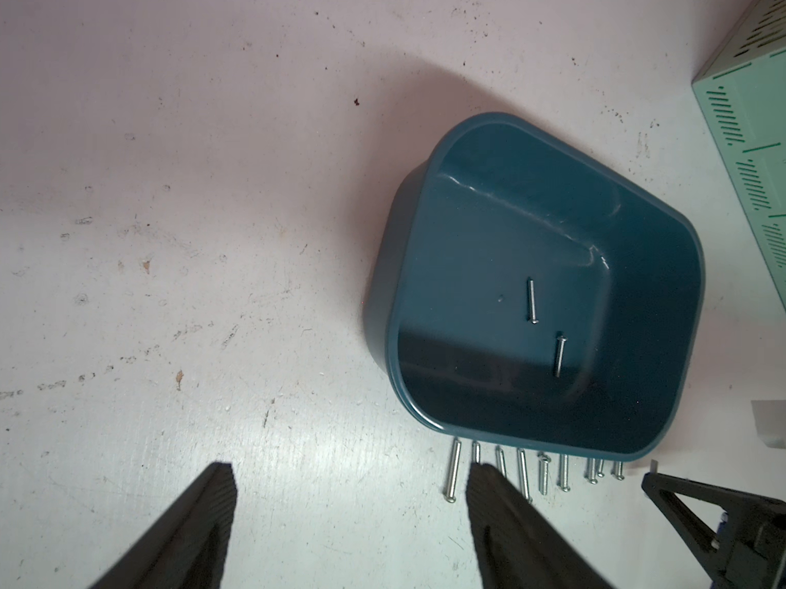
| sideways alignment to the storage box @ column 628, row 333 | 23 cm right |
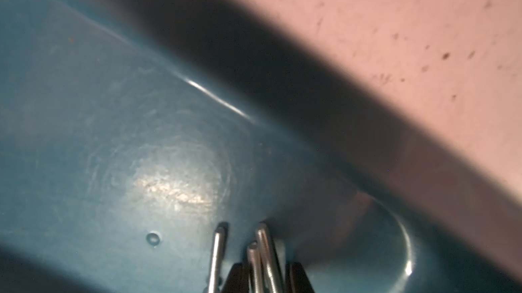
| sideways alignment to the storage box @ column 99, row 121 | 6 cm left |
